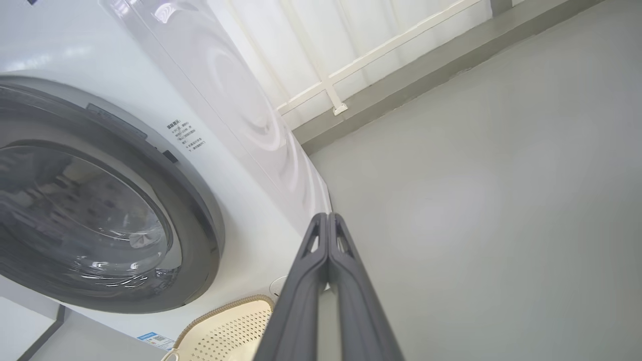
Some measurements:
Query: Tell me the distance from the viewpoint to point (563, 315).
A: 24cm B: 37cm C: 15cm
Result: B
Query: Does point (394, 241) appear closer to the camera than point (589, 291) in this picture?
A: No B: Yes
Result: A
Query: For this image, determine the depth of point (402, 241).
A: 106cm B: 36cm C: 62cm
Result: C
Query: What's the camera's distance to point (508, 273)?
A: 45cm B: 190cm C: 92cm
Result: A
